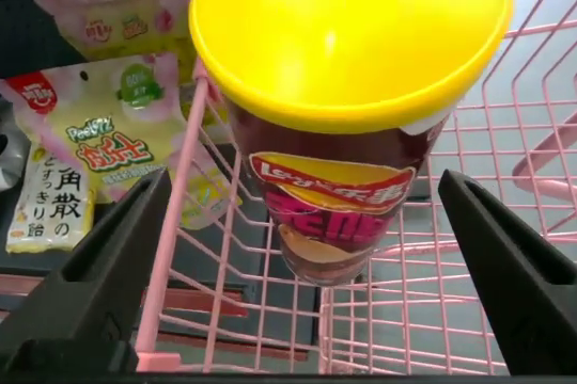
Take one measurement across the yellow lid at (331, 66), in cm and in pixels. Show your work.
Real span ≈ 5.5 cm
Edges: (206, 66), (484, 66)
Span in the image = 484 − 206 = 278 px
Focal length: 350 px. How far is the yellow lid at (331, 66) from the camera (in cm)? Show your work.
Depth = focal length × real span / span in the image = 350 × 5.5 / 278 = 6.9 cm
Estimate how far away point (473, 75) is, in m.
0.068
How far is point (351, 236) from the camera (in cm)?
14.2
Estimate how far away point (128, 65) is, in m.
0.276
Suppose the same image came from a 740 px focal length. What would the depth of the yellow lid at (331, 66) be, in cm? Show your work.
Depth = focal length × real span / span in the image = 740 × 5.5 / 278 = 14.6 cm
